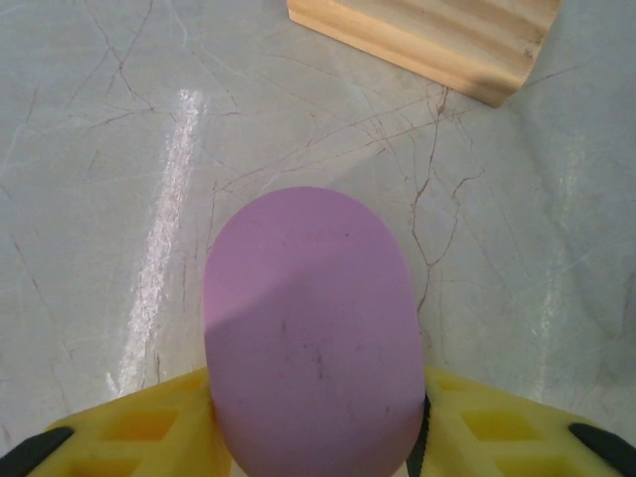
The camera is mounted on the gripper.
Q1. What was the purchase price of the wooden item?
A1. The purchase price cannot be determined from the photograph.

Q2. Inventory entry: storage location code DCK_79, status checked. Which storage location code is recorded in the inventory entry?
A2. DCK_79

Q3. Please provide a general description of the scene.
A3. A rounded purple object with a few dark marks is positioned between the yellow jaws of a gripper at the bottom of the view. Beneath it is a grey surface with reddish-brown, crack-like veins and pale streaks of reflected light. Part of a light wooden item is visible at the top.

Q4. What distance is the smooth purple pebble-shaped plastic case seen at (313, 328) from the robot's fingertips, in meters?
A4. 0.029 meters in a straight line.

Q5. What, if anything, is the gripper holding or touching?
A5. A smooth, rounded purple object.

